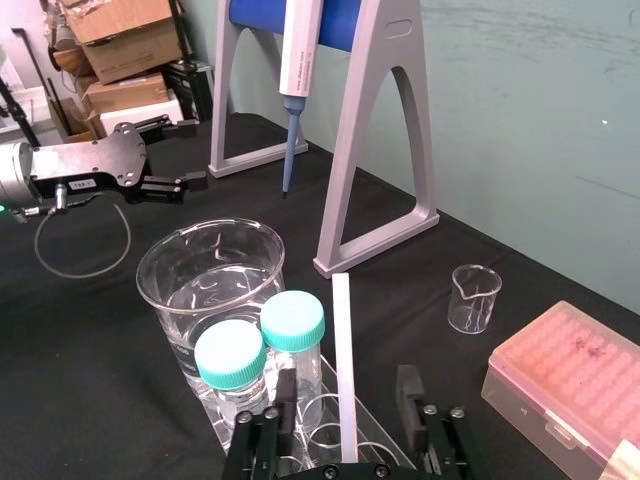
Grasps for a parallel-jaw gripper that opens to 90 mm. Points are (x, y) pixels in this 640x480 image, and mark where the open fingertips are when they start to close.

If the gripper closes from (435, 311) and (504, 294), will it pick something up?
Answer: Yes

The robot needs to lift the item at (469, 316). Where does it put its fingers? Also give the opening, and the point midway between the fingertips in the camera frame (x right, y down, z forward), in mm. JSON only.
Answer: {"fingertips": [[436, 294], [506, 313]], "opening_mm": 60, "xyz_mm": [128, 50, 344]}

